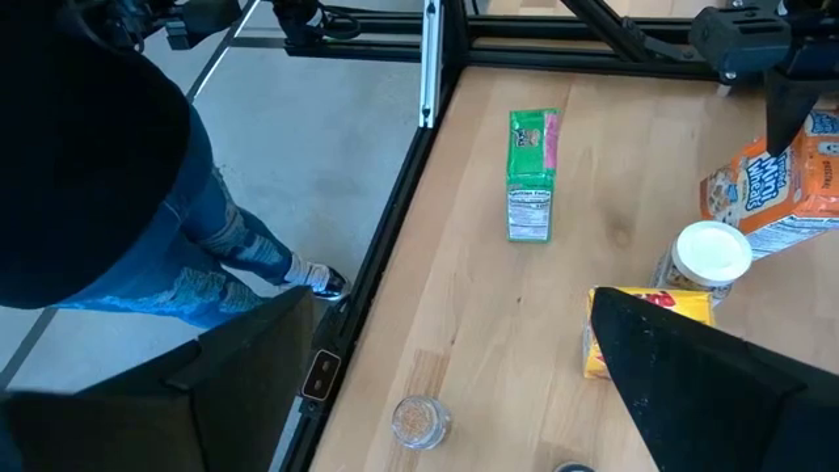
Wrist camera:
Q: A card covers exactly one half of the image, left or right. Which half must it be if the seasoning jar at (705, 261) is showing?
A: Left
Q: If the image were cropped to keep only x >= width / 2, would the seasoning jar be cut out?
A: No
